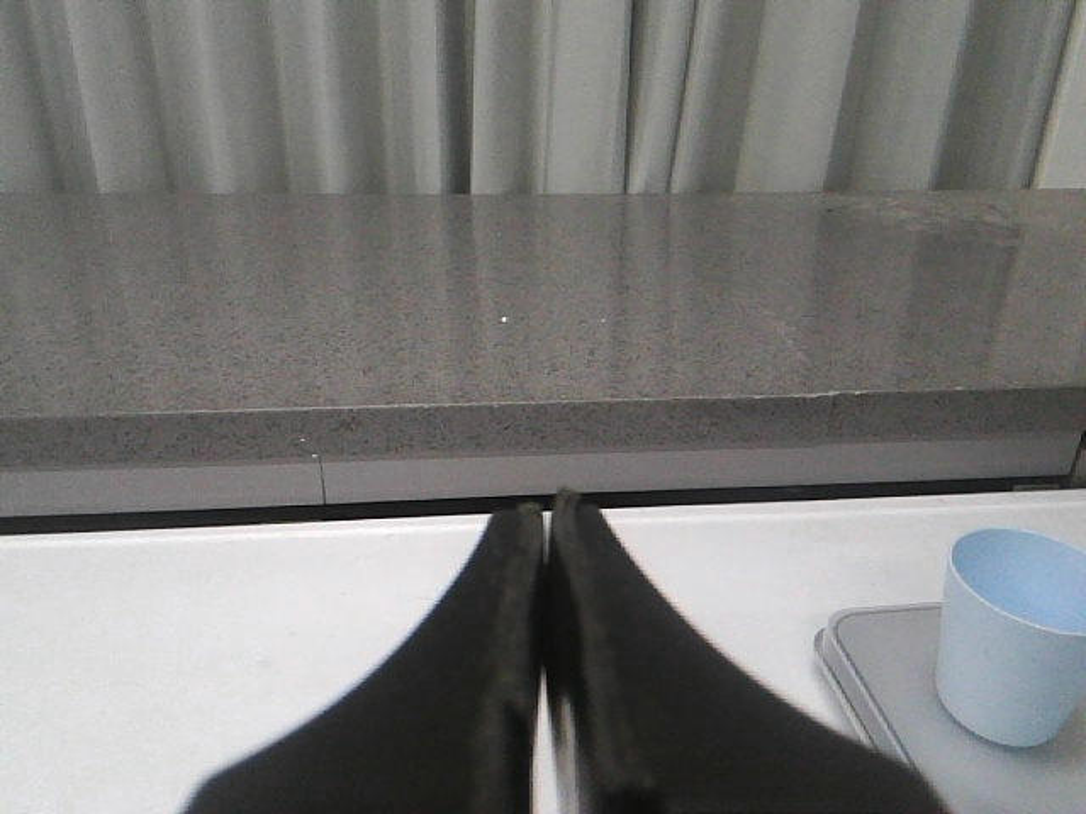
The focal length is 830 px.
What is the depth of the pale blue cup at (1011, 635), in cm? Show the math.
Physical span ≈ 10.0 cm
Edges: (1011, 529), (1011, 745)
Span in pixels = 745 − 529 = 216 px
Depth = focal length × physical span ÷ span in pixels = 830 × 10.0 ÷ 216 = 38.4 cm
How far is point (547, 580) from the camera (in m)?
0.113
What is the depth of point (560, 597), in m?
0.102
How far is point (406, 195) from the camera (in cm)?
114.2
